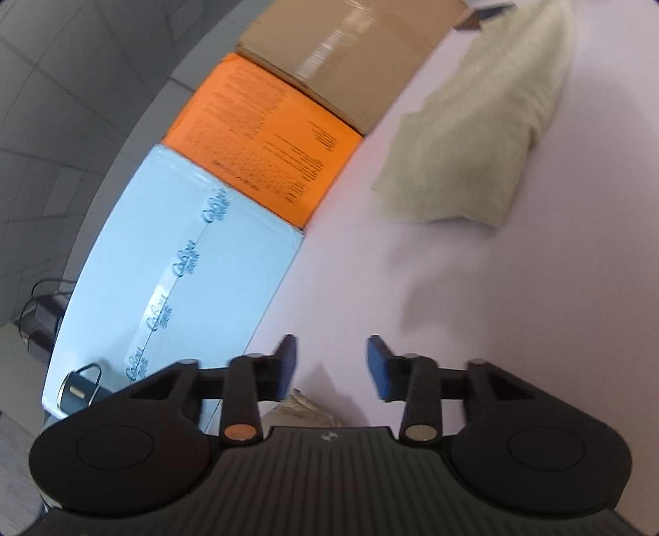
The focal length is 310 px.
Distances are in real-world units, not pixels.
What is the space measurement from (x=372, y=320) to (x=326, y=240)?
0.200m

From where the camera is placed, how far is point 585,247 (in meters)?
0.094

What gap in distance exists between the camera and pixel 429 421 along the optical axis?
64mm

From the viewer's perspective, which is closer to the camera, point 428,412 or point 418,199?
point 428,412

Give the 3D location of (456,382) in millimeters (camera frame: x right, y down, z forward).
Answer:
(41, 36, 89)

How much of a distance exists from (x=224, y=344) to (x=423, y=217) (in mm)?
348

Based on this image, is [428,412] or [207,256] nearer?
[428,412]

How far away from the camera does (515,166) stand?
0.141 m

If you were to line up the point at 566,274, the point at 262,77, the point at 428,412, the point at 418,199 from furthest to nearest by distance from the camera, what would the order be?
the point at 262,77 → the point at 418,199 → the point at 566,274 → the point at 428,412

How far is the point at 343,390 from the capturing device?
0.193 metres

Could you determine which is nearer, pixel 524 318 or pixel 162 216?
pixel 524 318

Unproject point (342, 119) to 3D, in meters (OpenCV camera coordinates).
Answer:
(0.022, -0.261, 0.488)

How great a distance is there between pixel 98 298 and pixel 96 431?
41.2 centimetres

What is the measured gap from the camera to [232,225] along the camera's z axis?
1.421ft

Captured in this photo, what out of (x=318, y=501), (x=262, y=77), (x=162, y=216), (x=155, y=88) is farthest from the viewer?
(x=155, y=88)

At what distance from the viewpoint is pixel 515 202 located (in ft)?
0.463

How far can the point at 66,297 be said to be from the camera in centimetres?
301.8

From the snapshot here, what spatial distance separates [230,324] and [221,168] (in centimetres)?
25.1

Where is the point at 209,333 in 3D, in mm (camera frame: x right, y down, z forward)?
(-178, 93, 422)

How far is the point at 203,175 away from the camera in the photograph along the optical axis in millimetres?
414

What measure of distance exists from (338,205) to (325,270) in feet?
0.414

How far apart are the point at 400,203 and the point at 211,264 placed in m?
0.295

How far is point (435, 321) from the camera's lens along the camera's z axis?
6.29 inches
